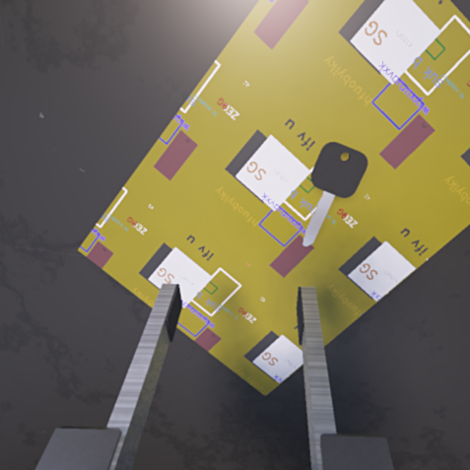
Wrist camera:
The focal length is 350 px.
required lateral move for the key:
right
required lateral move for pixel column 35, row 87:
left
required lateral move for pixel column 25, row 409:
left
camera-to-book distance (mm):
164
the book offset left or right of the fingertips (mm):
right 8
